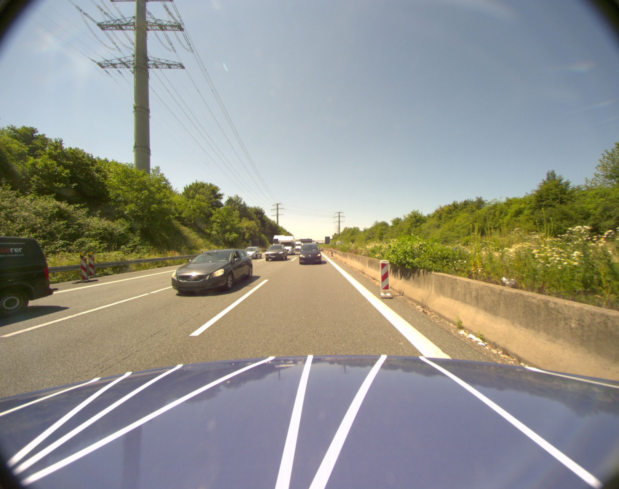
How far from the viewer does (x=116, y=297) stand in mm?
7675

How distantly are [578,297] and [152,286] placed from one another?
12.5m

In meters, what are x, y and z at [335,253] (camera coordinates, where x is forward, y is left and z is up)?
(26.11, -2.99, -0.80)

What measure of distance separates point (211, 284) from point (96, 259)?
38.9 ft

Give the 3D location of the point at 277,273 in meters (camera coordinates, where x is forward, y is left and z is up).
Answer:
(12.99, 2.00, -1.57)

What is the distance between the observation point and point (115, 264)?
1424 centimetres

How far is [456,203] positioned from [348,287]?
4765cm

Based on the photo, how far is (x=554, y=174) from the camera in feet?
93.2

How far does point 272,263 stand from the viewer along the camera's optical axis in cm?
1934

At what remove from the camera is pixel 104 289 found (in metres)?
9.24

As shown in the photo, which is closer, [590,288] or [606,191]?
[590,288]

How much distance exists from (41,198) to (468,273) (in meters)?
23.4

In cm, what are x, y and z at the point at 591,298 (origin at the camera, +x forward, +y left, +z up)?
(276, -357, -65)

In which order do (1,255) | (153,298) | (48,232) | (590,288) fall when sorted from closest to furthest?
(590,288), (1,255), (153,298), (48,232)

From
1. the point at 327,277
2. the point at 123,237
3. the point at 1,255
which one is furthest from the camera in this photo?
the point at 123,237

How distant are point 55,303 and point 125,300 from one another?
218 cm

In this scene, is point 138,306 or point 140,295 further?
point 140,295

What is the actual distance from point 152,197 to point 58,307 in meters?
19.9

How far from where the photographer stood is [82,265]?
1269 centimetres

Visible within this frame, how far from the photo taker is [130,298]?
24.4ft

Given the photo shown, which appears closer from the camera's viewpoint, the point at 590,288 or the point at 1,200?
the point at 590,288

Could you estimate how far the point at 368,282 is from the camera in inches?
357

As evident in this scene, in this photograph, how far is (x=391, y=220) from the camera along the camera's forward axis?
78.7 m
